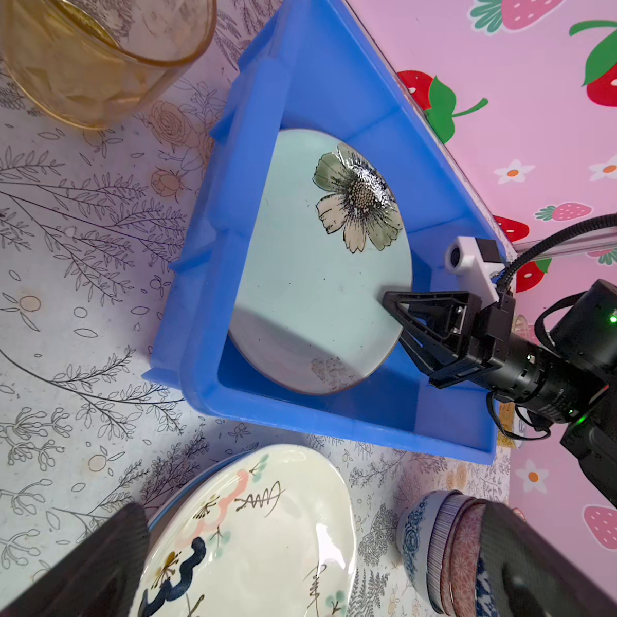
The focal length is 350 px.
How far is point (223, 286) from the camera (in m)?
0.15
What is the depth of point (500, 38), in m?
0.43
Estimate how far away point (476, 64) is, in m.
0.46
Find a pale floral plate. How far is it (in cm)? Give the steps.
Position in the image: (315, 332)
Opposite edges: (299, 391), (357, 152)
Span in pixels = sqrt((357 - 299)**2 + (391 - 152)**2) = 246 px
Real span ~ 20.4 cm
Depth = focal length * real span / span in pixels = 350 * 20.4 / 246 = 29.0 cm
